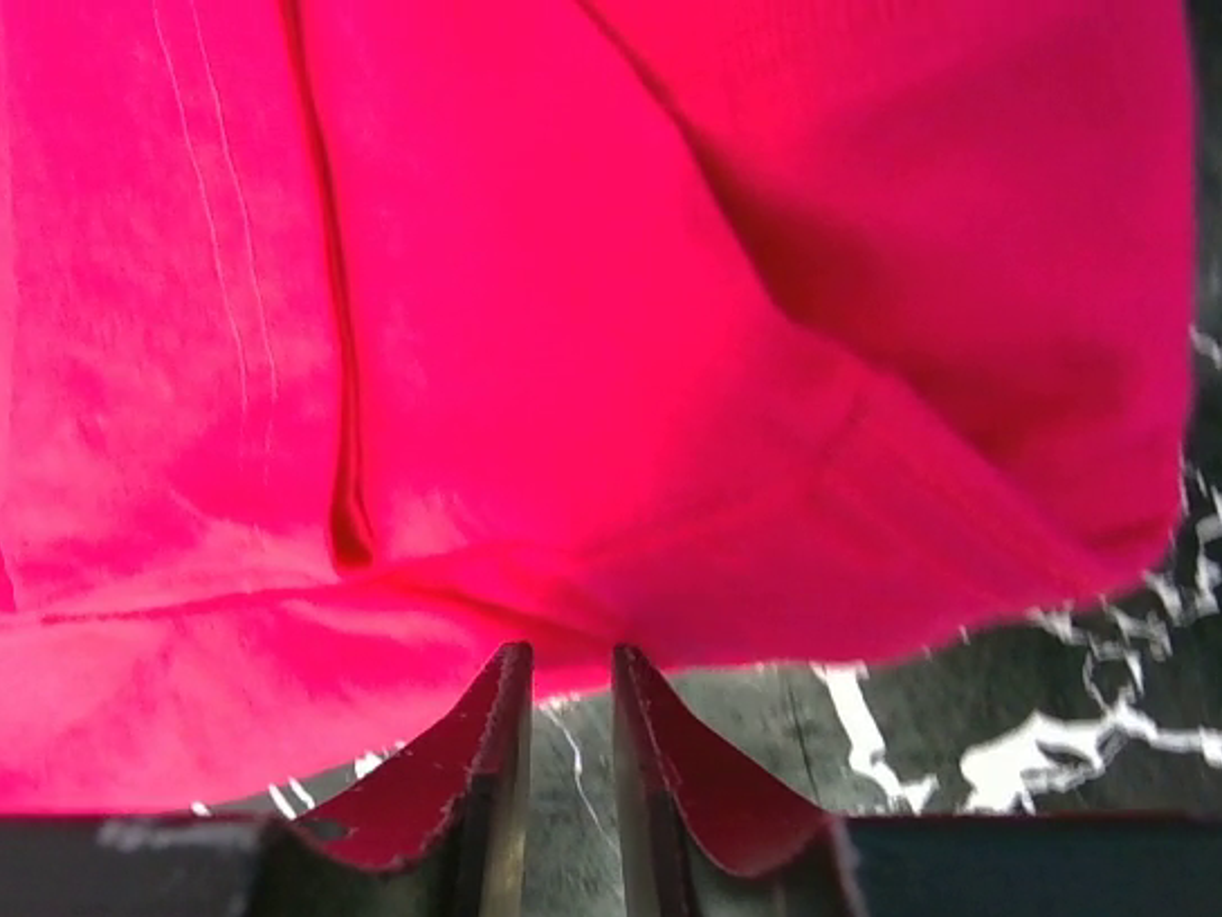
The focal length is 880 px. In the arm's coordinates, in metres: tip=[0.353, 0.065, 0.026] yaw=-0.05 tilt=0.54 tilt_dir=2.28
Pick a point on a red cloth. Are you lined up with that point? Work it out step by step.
Red cloth: at (324, 349)
Where the gripper would land: (577, 652)
Error right in the picture ≈ -0.043 m
Error up in the picture ≈ 0.049 m
Picture right, in the arm's axes = (cos(yaw), sin(yaw)) = (cos(-0.05), sin(-0.05)) = (0.999, -0.050)
Picture up, in the arm's axes = (-sin(yaw), cos(yaw)) = (0.050, 0.999)
Move = error right × picture right + error up × picture up = -0.043 × (0.999, -0.050) + 0.049 × (0.050, 0.999) = (-0.041, 0.051) m
Goal = tip + move = (0.353, 0.065) + (-0.041, 0.051) = (0.312, 0.116) m
Length of the move = √((-0.041)² + 0.051²) = 0.065 m
Lined up (within 0.02 m)? 0.065 ≥ 0.02, so no
